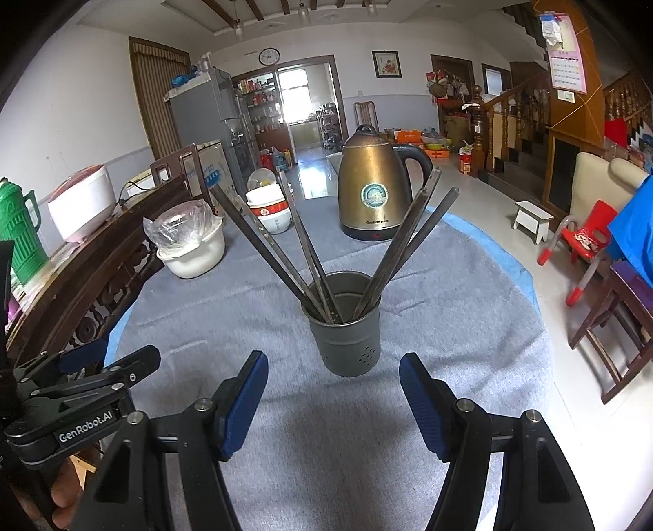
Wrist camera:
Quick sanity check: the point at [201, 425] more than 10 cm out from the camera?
no
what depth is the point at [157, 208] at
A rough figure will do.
about 67 cm
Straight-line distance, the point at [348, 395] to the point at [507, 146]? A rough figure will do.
about 346 cm
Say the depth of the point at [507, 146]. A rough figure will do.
about 217 cm
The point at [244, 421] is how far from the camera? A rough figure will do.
about 8 cm
